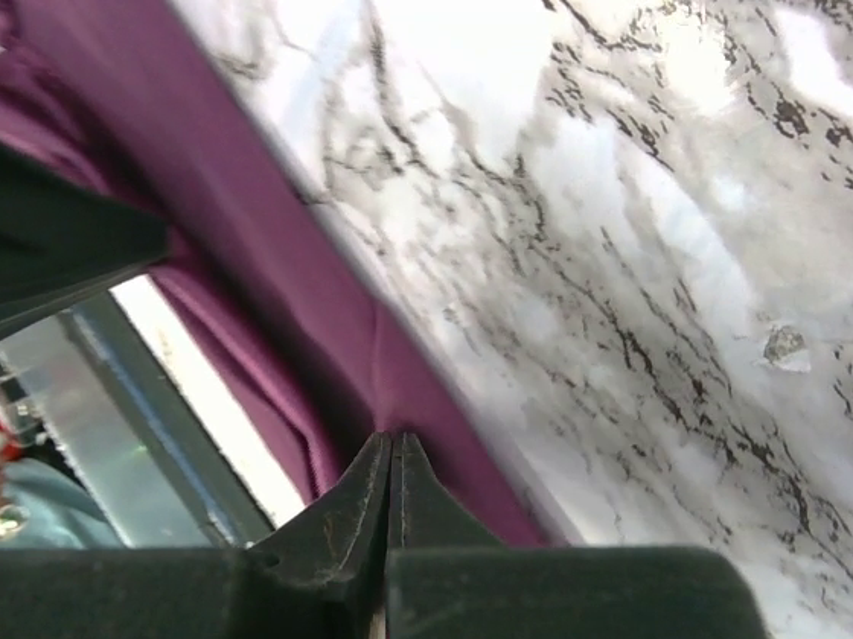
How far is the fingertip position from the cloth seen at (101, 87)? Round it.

15 centimeters.

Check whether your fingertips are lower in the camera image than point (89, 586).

No.

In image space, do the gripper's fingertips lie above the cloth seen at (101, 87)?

No.

